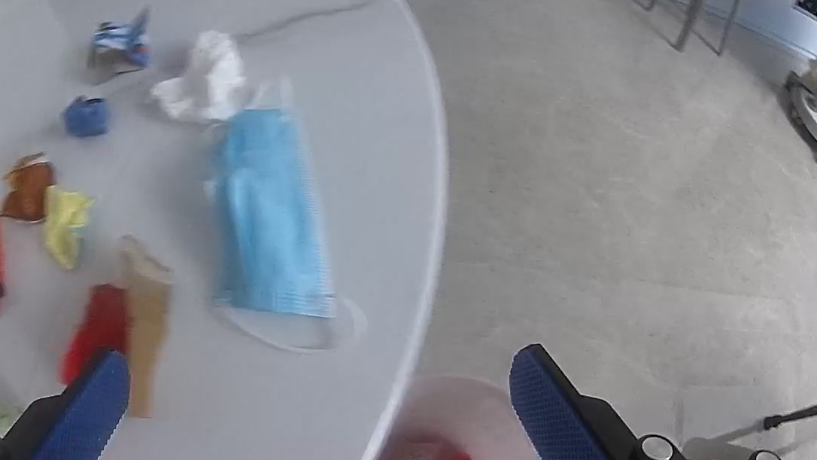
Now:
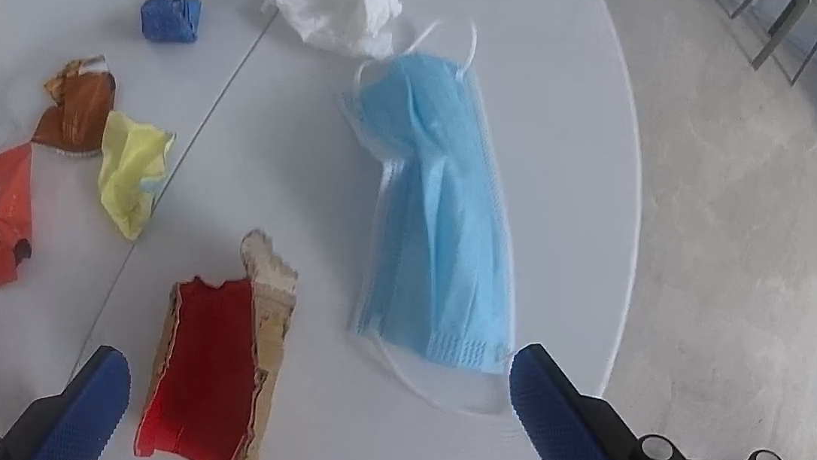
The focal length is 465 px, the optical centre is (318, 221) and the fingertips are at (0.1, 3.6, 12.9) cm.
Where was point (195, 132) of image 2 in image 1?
[109, 192]
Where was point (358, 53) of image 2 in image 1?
[206, 119]
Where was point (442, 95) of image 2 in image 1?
[258, 134]
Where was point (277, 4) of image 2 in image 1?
[155, 96]
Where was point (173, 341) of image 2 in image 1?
[85, 327]
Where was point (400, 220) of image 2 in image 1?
[225, 220]
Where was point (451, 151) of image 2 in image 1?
[254, 167]
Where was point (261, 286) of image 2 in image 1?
[138, 276]
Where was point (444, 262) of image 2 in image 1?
[252, 240]
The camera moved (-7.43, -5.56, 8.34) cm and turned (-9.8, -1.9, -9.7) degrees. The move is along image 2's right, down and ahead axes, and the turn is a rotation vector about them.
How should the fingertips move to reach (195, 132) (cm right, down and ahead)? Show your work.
Same point in image 1: (109, 192)
Lens distortion: too large to triangulate
Depth ≈ 24.4 cm
Right of the camera ≈ -6.7 cm
Down from the camera ≈ -4.8 cm
Offset = (right, down, depth) - fingertips = (-6.7, -4.8, 24.4) - (0.1, 3.6, 12.9) = (-6.8, -8.4, 11.5) cm
Between the fingers? no
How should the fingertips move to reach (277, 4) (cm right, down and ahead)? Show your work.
Same point in image 1: (155, 96)
Lens distortion: too large to triangulate
Depth ≈ 25.3 cm
Right of the camera ≈ -2.5 cm
Down from the camera ≈ -12.8 cm
Offset = (right, down, depth) - fingertips = (-2.5, -12.8, 25.3) - (0.1, 3.6, 12.9) = (-2.6, -16.4, 12.4) cm
Between the fingers? no
